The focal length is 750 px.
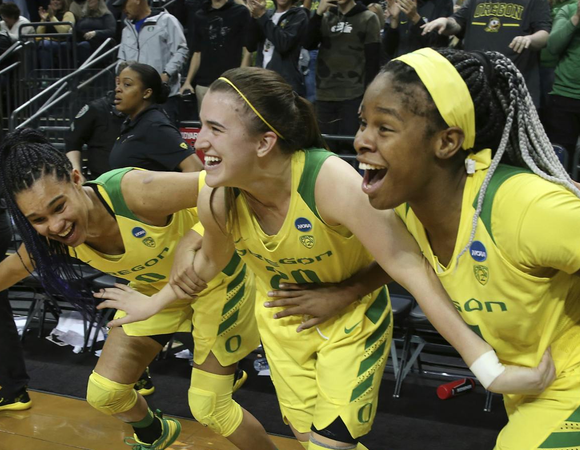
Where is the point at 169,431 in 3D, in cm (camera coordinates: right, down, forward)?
(-61, 104, 378)

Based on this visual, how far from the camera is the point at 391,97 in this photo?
6.45 ft

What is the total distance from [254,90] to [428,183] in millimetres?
730

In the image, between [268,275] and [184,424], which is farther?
[184,424]

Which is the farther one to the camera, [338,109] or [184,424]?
[338,109]

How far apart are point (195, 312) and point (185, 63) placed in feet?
14.5

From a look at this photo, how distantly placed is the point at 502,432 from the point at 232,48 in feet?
17.9

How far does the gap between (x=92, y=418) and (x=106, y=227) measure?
1798 millimetres

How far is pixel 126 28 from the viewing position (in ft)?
23.8

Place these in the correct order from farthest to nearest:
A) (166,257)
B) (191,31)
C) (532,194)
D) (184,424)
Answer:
(191,31)
(184,424)
(166,257)
(532,194)

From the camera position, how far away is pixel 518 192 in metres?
1.89

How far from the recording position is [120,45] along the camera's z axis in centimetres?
740

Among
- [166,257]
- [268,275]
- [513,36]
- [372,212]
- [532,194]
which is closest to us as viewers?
[532,194]

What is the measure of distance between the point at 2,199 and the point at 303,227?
2875 millimetres

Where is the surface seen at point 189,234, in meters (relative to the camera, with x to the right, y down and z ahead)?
(-0.40, 0.04, 2.98)

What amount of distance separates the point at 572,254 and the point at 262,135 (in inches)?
42.6

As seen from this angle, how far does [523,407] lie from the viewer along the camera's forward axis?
2.12m

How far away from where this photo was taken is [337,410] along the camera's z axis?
8.31 feet

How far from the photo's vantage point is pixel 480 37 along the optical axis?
535 centimetres

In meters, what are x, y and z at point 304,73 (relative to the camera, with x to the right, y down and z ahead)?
(0.13, -1.38, 6.77)

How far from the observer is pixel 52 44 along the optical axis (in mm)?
9188

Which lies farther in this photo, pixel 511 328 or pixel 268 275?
pixel 268 275

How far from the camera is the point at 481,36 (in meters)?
5.35
